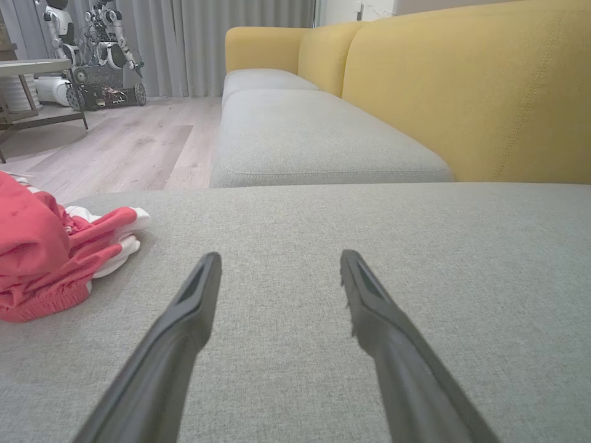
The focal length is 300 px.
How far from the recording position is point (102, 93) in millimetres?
2735

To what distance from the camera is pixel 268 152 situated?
679 millimetres

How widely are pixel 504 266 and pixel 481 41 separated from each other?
0.637m

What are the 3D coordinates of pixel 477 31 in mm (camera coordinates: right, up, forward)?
(420, 441, 715)

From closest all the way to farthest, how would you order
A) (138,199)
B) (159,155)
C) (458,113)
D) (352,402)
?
(352,402) < (138,199) < (458,113) < (159,155)

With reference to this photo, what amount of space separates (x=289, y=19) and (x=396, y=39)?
2814 mm

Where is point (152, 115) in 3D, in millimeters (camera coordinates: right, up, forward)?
(-1253, 932, 2588)

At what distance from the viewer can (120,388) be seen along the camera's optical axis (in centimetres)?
5.8

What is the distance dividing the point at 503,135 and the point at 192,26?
353.5cm

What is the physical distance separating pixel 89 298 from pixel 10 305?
0.054 meters

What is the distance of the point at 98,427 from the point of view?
0.051m

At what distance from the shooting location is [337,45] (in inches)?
64.25

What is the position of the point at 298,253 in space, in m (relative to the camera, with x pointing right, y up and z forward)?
(0.003, -0.033, 0.306)

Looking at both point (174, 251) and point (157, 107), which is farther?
point (157, 107)

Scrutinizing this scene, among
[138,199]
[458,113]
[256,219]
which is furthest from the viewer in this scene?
[458,113]

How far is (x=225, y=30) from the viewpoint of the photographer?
3278 millimetres

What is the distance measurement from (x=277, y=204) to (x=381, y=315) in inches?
13.33

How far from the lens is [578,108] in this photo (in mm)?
602

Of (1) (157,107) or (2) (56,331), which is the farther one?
(1) (157,107)

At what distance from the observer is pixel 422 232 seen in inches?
13.71

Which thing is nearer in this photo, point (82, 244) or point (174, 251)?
point (82, 244)

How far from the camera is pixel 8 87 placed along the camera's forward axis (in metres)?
2.407

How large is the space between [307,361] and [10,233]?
0.700 feet
